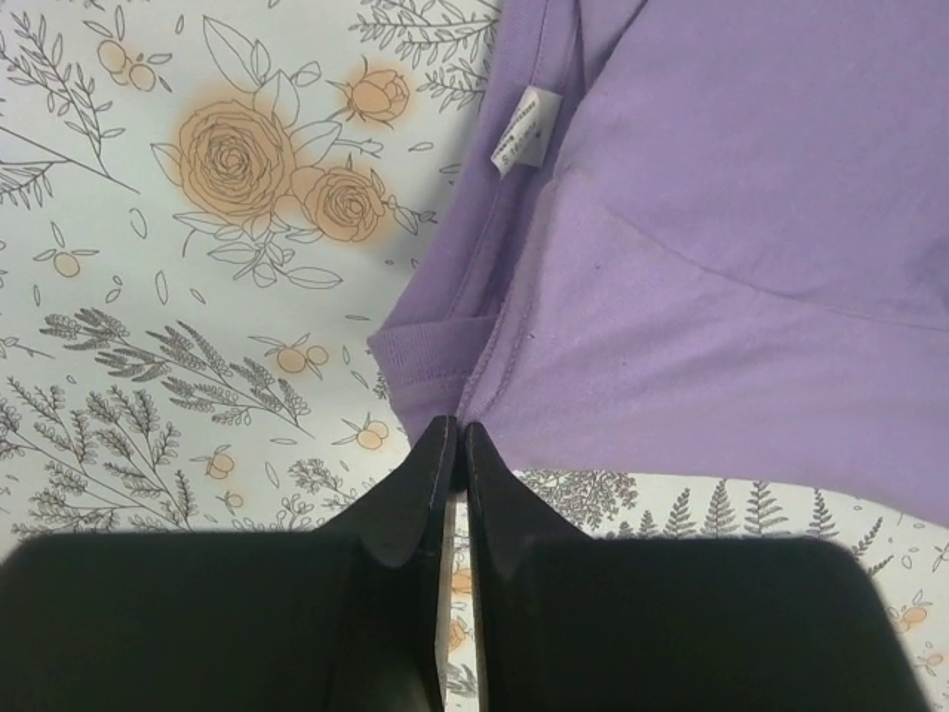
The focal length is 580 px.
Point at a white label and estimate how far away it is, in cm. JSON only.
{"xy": [525, 140], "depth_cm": 20.3}
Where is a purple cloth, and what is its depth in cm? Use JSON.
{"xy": [709, 292], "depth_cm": 22.4}
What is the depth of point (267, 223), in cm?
21.4
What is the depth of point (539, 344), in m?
0.214
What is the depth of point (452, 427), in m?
0.136
